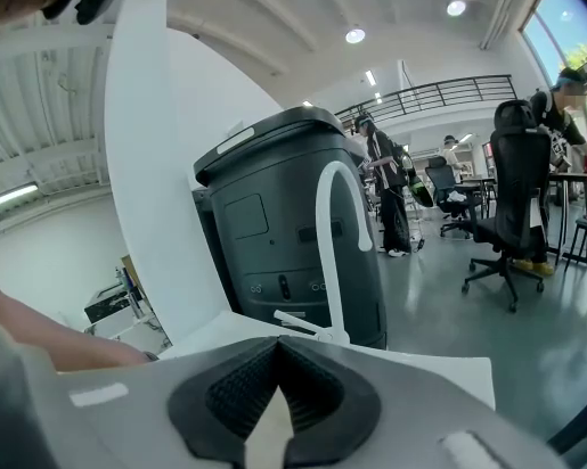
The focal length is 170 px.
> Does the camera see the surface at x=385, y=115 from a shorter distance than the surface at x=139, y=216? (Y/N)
N
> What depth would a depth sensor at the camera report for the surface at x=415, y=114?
3751 mm
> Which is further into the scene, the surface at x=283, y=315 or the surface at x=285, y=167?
the surface at x=285, y=167
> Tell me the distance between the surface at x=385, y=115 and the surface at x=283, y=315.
6009 mm
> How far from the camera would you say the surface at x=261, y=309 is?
592 mm
